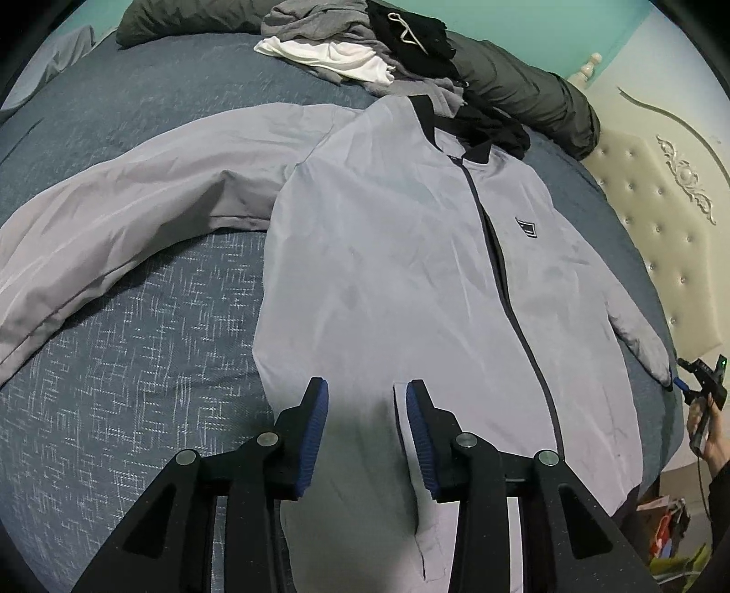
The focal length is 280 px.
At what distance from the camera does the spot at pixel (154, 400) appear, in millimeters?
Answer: Around 120 mm.
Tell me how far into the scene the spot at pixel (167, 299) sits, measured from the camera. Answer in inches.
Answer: Approximately 6 in.
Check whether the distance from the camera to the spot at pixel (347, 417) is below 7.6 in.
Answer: yep
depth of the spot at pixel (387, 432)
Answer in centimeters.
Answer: Estimated at 16 cm.
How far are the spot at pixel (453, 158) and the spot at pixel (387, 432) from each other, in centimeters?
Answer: 35 cm
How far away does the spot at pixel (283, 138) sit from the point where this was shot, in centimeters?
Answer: That's 21 cm.
